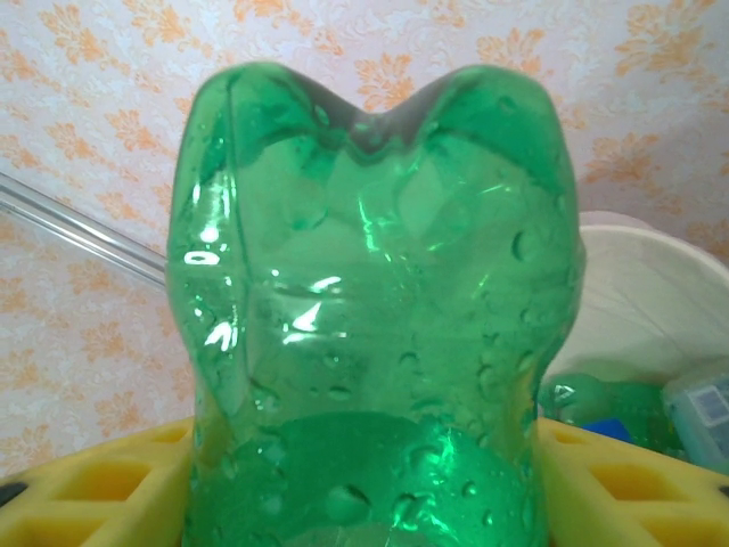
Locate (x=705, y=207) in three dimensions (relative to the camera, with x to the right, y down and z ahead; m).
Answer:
(0.283, -0.052, 0.371)

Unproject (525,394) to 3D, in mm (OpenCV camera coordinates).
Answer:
(26, 21, 73)

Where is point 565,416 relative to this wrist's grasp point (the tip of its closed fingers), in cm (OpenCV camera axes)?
(13.3, 6.4, 20.7)

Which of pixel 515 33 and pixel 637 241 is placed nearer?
pixel 637 241

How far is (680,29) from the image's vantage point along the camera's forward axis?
0.279m

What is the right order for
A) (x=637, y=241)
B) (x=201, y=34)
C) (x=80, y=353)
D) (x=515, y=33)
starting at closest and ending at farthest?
1. (x=637, y=241)
2. (x=515, y=33)
3. (x=201, y=34)
4. (x=80, y=353)

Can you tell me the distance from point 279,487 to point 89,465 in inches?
1.28

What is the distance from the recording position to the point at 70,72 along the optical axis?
16.62 inches

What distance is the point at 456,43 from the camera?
1.048 feet

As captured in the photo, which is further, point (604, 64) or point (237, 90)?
point (604, 64)

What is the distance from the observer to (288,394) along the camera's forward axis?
0.065 m

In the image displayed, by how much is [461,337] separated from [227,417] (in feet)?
0.122

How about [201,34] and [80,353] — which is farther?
[80,353]

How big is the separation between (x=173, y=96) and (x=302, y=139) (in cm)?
41.0

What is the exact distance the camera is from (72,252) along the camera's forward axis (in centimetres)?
59.4

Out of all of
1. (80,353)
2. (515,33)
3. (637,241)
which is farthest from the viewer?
(80,353)

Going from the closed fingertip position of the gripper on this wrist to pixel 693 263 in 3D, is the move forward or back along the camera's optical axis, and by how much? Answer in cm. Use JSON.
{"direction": "forward", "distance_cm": 8.1}

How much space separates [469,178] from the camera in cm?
7.0

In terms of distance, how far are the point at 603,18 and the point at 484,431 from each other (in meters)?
0.317

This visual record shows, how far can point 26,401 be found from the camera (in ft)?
1.650

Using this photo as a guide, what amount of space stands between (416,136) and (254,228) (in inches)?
1.17

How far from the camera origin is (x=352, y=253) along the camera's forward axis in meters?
0.066

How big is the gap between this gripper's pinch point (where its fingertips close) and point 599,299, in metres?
0.244

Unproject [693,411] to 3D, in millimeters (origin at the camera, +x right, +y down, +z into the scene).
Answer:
(184, 80, 250)

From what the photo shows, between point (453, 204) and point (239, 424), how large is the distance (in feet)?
0.151

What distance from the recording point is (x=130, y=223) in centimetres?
58.6

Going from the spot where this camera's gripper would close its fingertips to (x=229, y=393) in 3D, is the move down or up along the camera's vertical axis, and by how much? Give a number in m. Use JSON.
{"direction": "up", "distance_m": 0.017}
